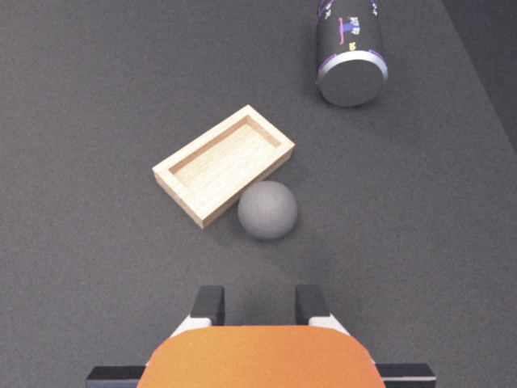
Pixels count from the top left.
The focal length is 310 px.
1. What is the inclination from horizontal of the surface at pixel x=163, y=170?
0°
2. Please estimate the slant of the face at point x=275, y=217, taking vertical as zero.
54°
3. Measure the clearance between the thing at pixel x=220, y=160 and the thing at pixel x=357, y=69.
0.07 m
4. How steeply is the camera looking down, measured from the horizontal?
61°
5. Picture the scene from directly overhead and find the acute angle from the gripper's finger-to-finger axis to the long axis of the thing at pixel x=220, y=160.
45°
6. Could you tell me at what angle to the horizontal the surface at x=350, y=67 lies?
90°
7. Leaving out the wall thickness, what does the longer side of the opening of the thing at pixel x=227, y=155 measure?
0.09 m
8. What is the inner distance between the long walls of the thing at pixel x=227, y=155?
0.04 m
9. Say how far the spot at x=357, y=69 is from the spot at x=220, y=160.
0.15 m
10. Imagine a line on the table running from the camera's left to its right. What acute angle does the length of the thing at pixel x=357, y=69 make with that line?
85°
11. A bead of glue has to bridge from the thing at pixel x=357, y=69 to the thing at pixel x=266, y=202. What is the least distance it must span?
0.12 m
